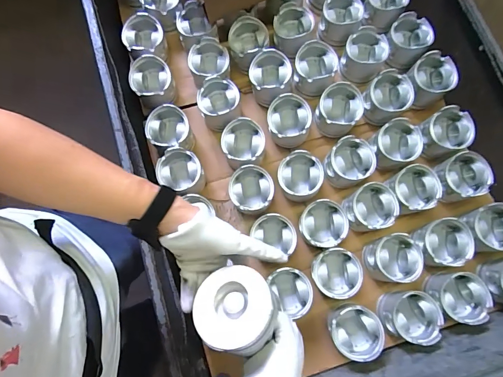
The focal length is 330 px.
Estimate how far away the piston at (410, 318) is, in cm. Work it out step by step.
Edges: (378, 315), (443, 315)
Actual size ≈ 12.8 cm
Size in the image = 443 − 378 = 65 px
Distance = focal length × actual size ÷ size in the image = 330 × 12.8 ÷ 65 = 65.0 cm
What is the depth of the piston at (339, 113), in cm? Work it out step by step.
Edges: (339, 81), (339, 137)
Actual size ≈ 12.5 cm
Size in the image = 137 − 81 = 56 px
Distance = focal length × actual size ÷ size in the image = 330 × 12.5 ÷ 56 = 73.7 cm
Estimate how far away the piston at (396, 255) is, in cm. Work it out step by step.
Edges: (362, 258), (423, 258)
Actual size ≈ 12.6 cm
Size in the image = 423 − 362 = 61 px
Distance = focal length × actual size ÷ size in the image = 330 × 12.6 ÷ 61 = 68.2 cm
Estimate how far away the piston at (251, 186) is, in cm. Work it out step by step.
Edges: (251, 164), (251, 215)
Actual size ≈ 10.8 cm
Size in the image = 215 − 164 = 51 px
Distance = focal length × actual size ÷ size in the image = 330 × 10.8 ÷ 51 = 69.9 cm
